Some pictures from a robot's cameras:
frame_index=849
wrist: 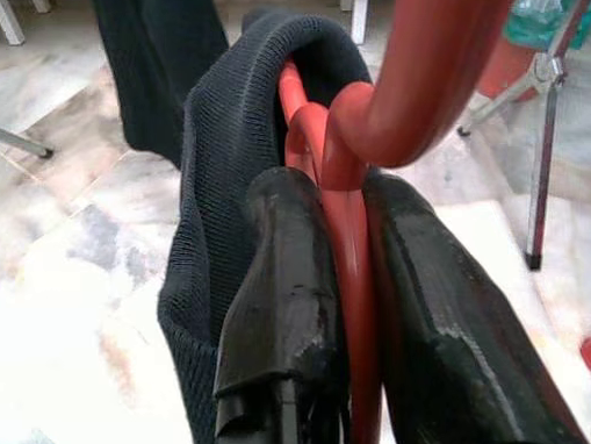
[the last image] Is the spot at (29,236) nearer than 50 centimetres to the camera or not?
No

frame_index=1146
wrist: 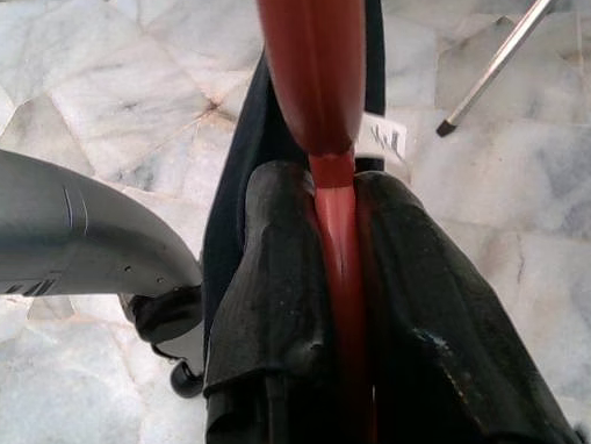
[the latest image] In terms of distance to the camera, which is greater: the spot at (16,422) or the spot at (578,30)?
The spot at (578,30)

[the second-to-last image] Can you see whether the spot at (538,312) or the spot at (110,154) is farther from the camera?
The spot at (110,154)

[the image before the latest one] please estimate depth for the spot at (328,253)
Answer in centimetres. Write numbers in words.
Seven centimetres

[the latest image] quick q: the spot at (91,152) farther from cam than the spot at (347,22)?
Yes

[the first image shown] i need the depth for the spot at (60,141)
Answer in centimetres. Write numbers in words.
One hundred twenty-one centimetres

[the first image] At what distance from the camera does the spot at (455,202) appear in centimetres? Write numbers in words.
One hundred six centimetres

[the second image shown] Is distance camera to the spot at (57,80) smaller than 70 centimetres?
No

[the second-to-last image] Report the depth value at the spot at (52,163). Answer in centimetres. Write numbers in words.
One hundred fifteen centimetres

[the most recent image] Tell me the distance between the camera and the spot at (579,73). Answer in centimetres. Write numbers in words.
One hundred four centimetres

